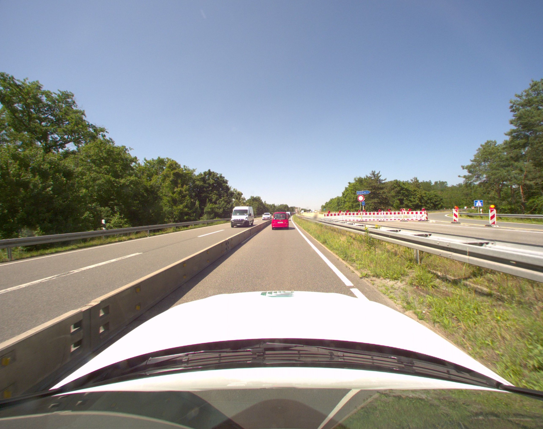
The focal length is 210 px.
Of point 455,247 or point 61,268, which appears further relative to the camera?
point 61,268

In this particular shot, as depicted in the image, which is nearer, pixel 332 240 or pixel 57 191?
pixel 332 240

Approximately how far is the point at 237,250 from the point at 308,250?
2.92 m

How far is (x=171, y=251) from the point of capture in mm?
8887

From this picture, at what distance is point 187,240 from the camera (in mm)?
12548

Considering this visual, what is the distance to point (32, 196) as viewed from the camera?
37.5ft

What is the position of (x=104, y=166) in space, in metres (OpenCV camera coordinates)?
(-15.64, -4.47, 19.52)

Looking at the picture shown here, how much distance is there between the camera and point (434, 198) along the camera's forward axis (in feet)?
225

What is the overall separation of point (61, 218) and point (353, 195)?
61.4m

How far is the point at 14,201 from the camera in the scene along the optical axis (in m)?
11.4

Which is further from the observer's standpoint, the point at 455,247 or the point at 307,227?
the point at 307,227

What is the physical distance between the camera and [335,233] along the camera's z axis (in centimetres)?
1122

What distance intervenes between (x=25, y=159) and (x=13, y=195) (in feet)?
7.81

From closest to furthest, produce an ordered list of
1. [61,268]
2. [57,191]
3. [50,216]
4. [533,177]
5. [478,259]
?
[478,259]
[61,268]
[50,216]
[57,191]
[533,177]

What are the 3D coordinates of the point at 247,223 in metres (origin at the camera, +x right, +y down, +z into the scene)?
(-2.86, 1.03, 24.34)

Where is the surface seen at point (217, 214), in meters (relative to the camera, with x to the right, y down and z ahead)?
(-12.04, -0.05, 45.75)

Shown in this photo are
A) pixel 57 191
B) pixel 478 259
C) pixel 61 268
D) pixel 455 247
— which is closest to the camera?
pixel 478 259

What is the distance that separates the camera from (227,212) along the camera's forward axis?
48.0 meters

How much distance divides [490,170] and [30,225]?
58.0 m

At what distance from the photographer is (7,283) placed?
4.96m

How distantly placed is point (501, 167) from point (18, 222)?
59.0 meters

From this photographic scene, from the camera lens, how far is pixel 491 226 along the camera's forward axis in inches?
524

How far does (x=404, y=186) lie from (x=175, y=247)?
6737cm
